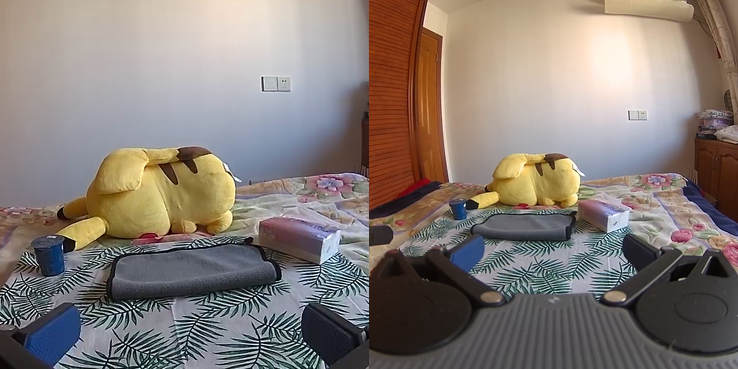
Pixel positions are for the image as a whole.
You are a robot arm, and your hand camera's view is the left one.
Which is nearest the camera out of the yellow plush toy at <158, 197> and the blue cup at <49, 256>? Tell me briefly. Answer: I'd say the blue cup.
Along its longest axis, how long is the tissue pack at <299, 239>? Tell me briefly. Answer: Looks like 17.6 cm.
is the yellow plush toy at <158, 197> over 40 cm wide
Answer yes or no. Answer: No
